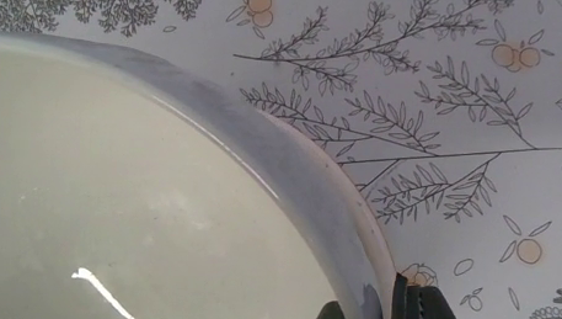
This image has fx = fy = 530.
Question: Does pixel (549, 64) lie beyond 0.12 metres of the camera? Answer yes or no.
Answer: Yes

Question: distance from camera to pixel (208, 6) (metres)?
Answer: 0.232 metres

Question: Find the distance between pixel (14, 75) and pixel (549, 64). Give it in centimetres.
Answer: 18.1 centimetres

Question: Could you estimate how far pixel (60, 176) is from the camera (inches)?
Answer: 5.2 inches

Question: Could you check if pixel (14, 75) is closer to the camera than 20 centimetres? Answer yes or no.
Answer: Yes

